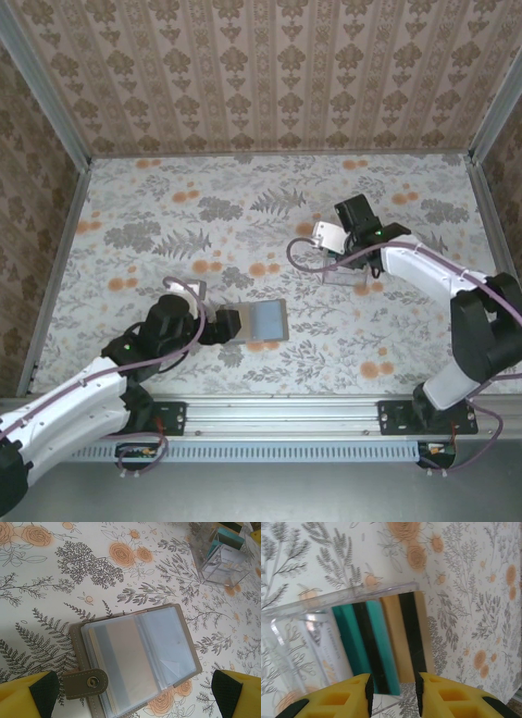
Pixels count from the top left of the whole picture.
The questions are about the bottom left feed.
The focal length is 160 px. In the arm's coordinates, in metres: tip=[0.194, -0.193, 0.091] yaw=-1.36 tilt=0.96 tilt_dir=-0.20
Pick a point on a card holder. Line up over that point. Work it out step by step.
Card holder: pixel (134, 657)
Where the gripper would land: (106, 680)
Error right in the picture ≈ 0.038 m
Error up in the picture ≈ 0.026 m
Picture right, in the arm's axes = (cos(yaw), sin(yaw)) = (cos(-1.36), sin(-1.36)) = (0.209, -0.978)
Picture up, in the arm's axes = (-sin(yaw), cos(yaw)) = (0.978, 0.209)
Move = error right × picture right + error up × picture up = 0.038 × (0.209, -0.978) + 0.026 × (0.978, 0.209) = (0.033, -0.032) m
New position = tip + move = (0.194, -0.193) + (0.033, -0.032) = (0.227, -0.225) m
Length of the move = √(0.033² + (-0.032)²) = 0.046 m
Lined up before moving (within 0.02 m)? 0.046 ≥ 0.02, so no
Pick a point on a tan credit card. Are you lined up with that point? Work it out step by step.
Tan credit card: pixel (128, 662)
Where the gripper would land: (106, 680)
Error right in the picture ≈ 0.031 m
Error up in the picture ≈ 0.019 m
Picture right, in the arm's axes = (cos(yaw), sin(yaw)) = (cos(-1.36), sin(-1.36)) = (0.209, -0.978)
Picture up, in the arm's axes = (-sin(yaw), cos(yaw)) = (0.978, 0.209)
Move = error right × picture right + error up × picture up = 0.031 × (0.209, -0.978) + 0.019 × (0.978, 0.209) = (0.025, -0.026) m
New position = tip + move = (0.194, -0.193) + (0.025, -0.026) = (0.219, -0.219) m
Length of the move = √(0.025² + (-0.026)²) = 0.036 m
Lined up (within 0.02 m)? 0.036 ≥ 0.02, so no
